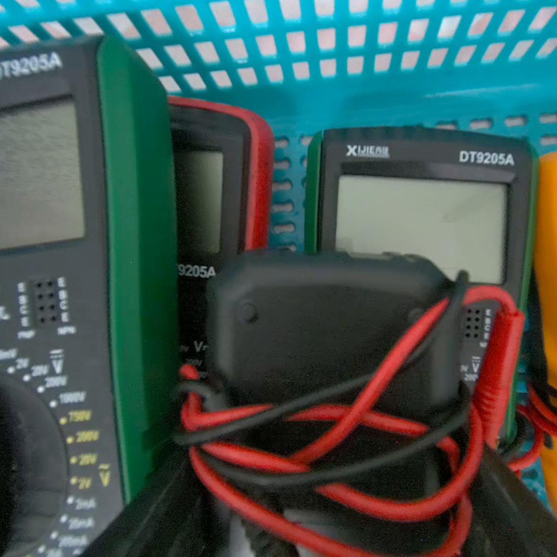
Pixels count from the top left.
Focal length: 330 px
[request] Which vertical edge of the frame is not the closest one to the green multimeter near (409,190), left or right?
Options: left | right
[reply] left
[request] Which side of the green multimeter near (409,190) is the inner side, facing the red multimeter near (222,138), in the image, left or right?
Options: right | left
[reply] left
